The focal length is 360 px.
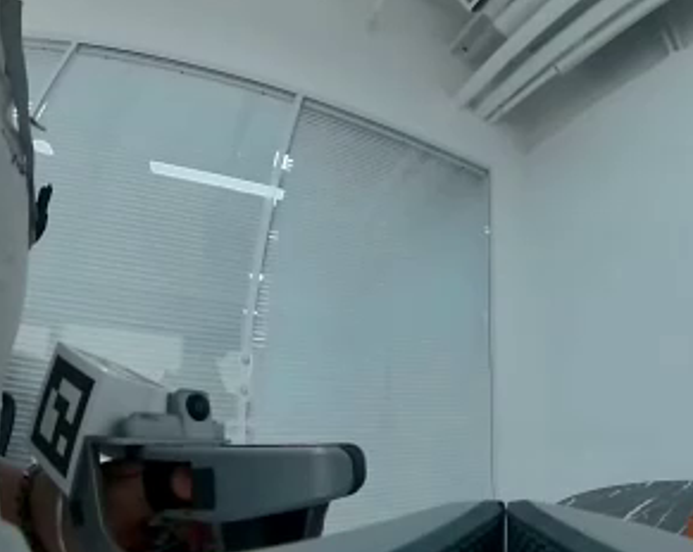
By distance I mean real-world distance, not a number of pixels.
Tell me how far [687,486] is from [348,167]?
1.929 meters

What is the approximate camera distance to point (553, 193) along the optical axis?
1.830 m

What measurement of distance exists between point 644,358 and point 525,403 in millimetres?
701

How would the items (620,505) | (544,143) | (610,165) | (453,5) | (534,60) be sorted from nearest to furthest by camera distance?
(620,505), (610,165), (534,60), (544,143), (453,5)

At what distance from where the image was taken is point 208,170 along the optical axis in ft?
5.133

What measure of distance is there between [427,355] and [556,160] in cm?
141.5

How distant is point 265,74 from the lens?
1764mm

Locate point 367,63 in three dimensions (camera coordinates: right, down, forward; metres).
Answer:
(0.045, -1.188, 1.974)

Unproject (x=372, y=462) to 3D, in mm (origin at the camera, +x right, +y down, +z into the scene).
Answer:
(63, 743, 1364)

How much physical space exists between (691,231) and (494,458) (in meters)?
1.383

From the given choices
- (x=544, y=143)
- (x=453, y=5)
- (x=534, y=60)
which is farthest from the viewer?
(x=453, y=5)

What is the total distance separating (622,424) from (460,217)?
1.320 metres

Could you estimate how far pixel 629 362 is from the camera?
111.6cm

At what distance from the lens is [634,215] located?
4.092ft

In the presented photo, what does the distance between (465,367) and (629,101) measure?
164.7 cm

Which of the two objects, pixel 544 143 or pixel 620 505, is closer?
pixel 620 505

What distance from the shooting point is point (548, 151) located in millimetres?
1956

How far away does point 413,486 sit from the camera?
136.3 centimetres

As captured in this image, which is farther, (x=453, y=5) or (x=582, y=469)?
(x=453, y=5)

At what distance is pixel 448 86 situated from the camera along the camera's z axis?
2.125m

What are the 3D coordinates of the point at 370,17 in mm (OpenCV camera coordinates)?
(23, -1524, 2015)

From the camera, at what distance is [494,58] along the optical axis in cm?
172.4

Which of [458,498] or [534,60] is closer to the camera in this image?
[458,498]
